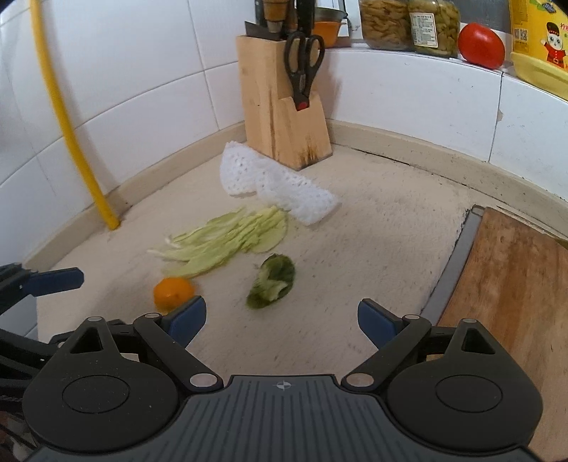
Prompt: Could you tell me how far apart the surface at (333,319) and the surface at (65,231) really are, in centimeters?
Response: Straight line: 42.3 cm.

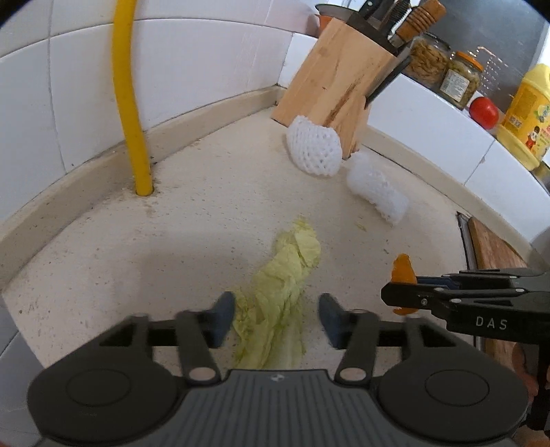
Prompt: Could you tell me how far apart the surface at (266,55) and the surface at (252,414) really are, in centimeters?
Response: Straight line: 48.9 cm.

